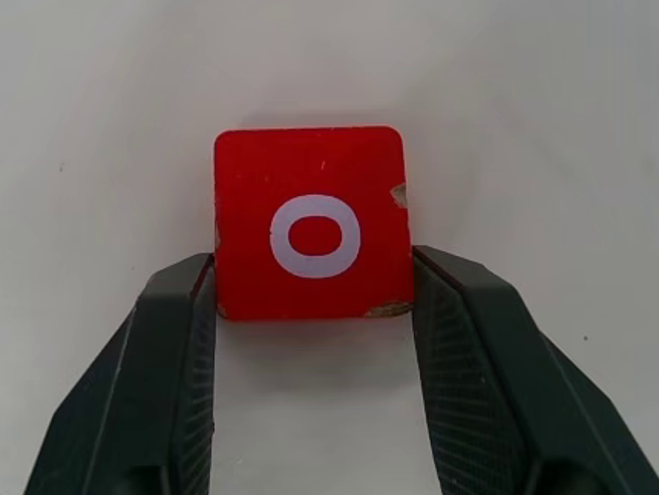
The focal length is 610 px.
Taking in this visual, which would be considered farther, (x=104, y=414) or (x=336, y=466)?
(x=336, y=466)

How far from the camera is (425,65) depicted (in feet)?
0.382

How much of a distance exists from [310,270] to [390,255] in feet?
0.042

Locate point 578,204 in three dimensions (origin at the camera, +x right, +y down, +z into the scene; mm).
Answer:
(47, -8, 117)

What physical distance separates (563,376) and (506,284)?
15 mm

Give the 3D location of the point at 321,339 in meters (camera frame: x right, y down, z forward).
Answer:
(-0.002, 0.016, 0.108)

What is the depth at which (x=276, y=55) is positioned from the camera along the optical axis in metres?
0.114

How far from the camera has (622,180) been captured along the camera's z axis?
118mm

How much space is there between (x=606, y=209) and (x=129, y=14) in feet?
0.324

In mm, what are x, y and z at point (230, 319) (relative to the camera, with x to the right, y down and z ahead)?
(-16, 11, 95)

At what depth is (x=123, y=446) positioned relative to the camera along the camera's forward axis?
6.0 cm

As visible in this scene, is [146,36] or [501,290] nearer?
[501,290]

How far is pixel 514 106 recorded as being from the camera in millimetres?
117

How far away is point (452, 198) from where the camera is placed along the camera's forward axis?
11.5cm

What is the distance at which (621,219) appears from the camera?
4.63 inches

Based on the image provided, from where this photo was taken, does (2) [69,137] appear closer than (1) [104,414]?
No

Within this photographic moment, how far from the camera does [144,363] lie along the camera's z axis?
67 millimetres

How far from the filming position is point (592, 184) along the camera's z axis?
0.118m

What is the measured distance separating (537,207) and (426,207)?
0.021 m

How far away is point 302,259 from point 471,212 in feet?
0.121
